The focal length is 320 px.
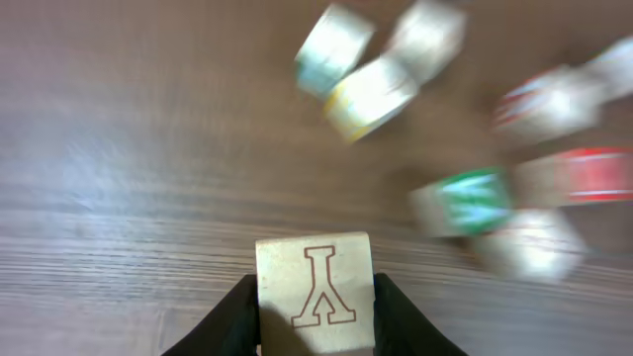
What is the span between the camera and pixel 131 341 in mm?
165

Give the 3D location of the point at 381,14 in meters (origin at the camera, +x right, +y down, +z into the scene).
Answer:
(0.046, -0.120, 0.232)

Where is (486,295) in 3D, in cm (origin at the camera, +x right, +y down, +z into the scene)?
(10.3, 7.1, 19.5)

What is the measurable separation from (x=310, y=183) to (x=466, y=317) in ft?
0.404

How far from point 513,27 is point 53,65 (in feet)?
1.052

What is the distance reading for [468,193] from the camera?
0.174m

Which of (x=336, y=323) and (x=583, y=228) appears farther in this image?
(x=583, y=228)

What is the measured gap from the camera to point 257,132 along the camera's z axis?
200 mm

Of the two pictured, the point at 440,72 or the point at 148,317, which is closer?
the point at 148,317

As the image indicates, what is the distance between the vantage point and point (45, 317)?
16.3 centimetres

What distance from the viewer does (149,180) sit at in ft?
0.607

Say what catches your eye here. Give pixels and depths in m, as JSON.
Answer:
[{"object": "red-outlined letter", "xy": [316, 291], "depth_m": 0.082}]

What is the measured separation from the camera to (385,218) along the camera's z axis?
19.8cm

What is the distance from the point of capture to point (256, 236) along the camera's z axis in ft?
0.608

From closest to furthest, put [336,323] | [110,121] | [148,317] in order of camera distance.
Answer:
[336,323] → [148,317] → [110,121]

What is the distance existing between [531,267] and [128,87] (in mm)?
257

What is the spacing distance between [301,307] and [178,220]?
0.413ft

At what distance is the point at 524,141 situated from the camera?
21.7cm
